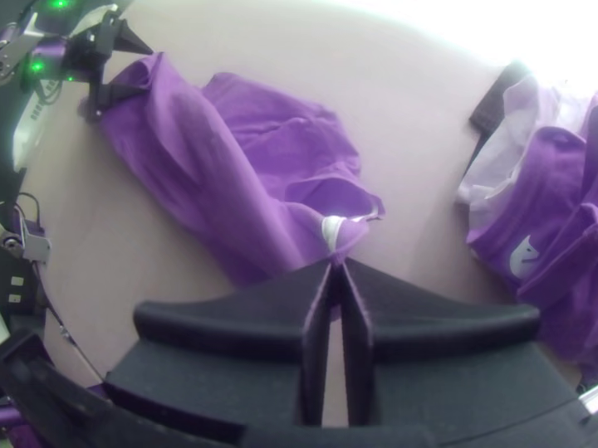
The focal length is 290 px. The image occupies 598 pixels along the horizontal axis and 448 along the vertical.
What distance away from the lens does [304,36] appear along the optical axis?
365mm

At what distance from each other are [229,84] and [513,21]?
488 mm

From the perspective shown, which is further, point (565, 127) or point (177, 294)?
point (177, 294)

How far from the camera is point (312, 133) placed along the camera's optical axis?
29.7 cm

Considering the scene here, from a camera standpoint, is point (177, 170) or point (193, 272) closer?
point (177, 170)

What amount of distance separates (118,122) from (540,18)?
758 millimetres

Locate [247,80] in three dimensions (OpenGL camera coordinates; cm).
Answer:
(-7.1, 18.1, -33.1)

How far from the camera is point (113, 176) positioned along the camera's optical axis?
0.399 meters

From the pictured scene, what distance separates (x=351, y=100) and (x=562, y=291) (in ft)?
1.023

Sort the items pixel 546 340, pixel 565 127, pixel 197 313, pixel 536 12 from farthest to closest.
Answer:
pixel 536 12, pixel 565 127, pixel 546 340, pixel 197 313

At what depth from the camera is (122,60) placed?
0.460 metres

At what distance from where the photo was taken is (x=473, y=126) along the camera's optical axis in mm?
292

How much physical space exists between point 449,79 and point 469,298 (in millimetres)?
284

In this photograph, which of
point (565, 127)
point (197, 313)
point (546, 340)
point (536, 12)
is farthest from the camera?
point (536, 12)

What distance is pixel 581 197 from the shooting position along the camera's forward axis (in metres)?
0.115

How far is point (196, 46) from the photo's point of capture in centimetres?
41.0

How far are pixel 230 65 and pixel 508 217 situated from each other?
417 millimetres

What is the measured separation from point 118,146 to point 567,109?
56.5 centimetres

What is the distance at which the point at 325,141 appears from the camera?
0.969ft

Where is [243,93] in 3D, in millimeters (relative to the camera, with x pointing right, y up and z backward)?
(-74, 162, -330)

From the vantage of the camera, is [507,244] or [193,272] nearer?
[507,244]

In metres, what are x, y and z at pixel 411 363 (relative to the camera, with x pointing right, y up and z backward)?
(0.016, -0.022, -0.038)

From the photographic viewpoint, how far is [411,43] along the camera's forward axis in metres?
0.327
